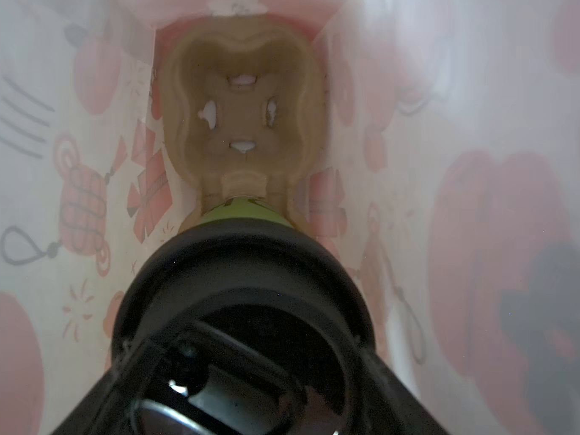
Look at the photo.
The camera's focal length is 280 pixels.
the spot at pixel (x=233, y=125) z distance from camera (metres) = 0.201
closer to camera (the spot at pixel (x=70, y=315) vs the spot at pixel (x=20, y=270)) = spot at pixel (x=20, y=270)
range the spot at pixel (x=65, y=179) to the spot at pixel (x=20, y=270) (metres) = 0.035
